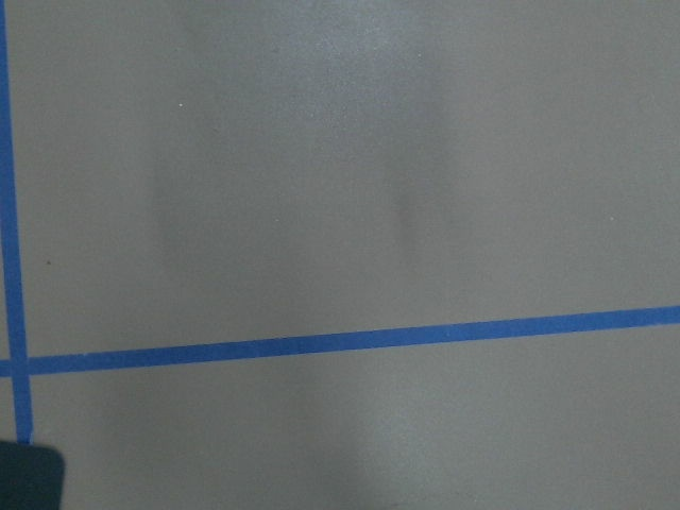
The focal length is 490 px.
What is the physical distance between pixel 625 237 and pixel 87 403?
32.0 centimetres

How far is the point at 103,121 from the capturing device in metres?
0.277

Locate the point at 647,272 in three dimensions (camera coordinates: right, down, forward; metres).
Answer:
(0.175, 0.011, 0.279)

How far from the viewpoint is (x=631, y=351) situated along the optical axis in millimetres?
280

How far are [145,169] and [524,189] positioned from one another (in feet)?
0.706

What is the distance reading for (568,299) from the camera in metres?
0.279

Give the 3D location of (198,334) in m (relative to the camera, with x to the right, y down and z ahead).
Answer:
(-0.081, 0.046, 0.278)

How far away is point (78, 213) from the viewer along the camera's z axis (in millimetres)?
277

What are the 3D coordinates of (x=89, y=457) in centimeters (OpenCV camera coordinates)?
(-14.3, 11.7, 27.9)

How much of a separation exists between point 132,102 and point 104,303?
0.377 feet

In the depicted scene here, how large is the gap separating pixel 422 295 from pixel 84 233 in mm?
195

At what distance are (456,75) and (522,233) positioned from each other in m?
0.097

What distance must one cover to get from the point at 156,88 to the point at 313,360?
0.178 meters

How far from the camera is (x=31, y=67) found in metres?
0.276

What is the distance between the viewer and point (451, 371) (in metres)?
0.280

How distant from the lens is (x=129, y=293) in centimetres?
27.8

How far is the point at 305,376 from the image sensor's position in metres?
0.279

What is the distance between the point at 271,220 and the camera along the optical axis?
0.278 metres
